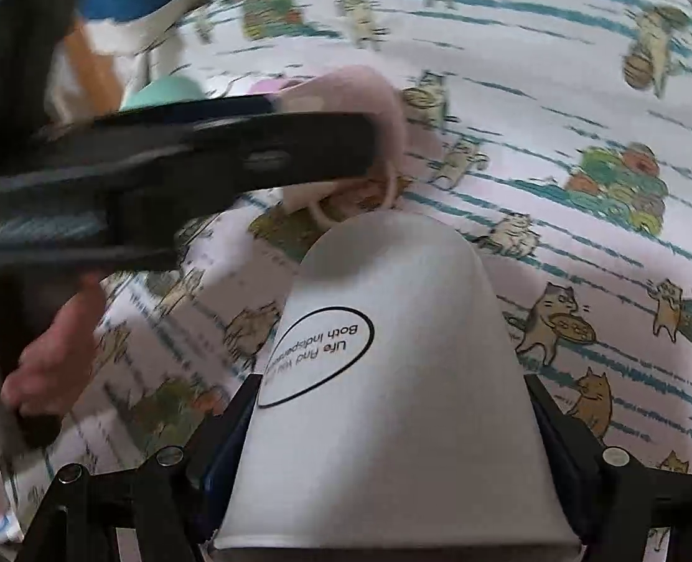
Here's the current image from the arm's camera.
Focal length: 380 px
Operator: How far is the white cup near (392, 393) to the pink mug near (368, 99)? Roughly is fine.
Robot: 0.20 m
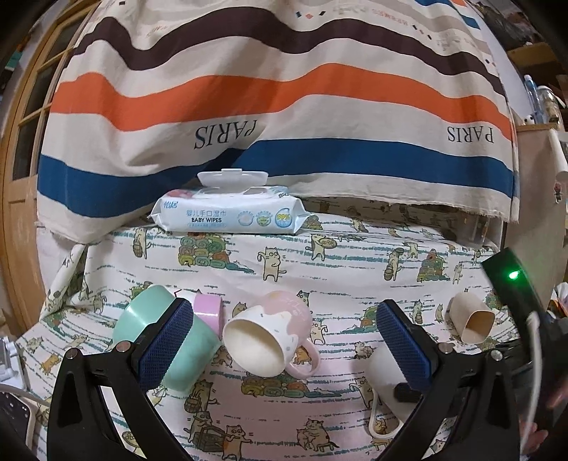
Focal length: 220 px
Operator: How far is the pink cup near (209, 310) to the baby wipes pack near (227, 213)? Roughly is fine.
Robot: 0.13 m
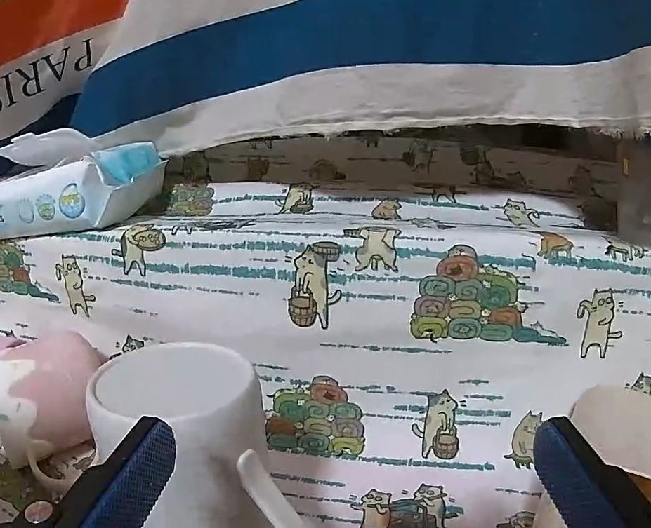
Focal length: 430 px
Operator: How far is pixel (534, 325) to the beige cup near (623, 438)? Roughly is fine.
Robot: 0.10 m
